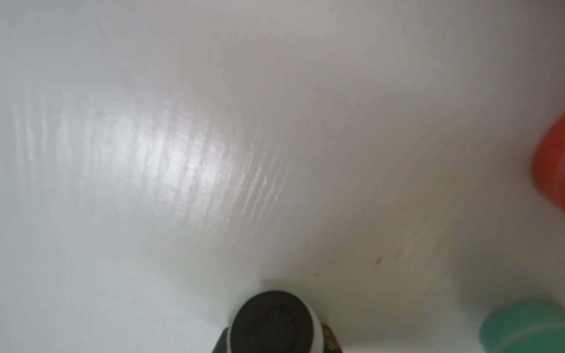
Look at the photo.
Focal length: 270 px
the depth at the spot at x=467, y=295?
Approximately 8.4 cm
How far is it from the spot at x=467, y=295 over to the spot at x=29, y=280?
Approximately 14.1 cm
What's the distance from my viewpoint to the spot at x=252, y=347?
Approximately 7.2 cm
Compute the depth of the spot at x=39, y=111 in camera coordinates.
Approximately 6.6 cm
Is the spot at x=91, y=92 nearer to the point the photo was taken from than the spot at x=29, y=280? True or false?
True
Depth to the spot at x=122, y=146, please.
Approximately 6.9 cm
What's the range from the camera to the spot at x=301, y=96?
Approximately 6.4 cm
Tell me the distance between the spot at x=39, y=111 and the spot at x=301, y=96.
Approximately 6.3 cm
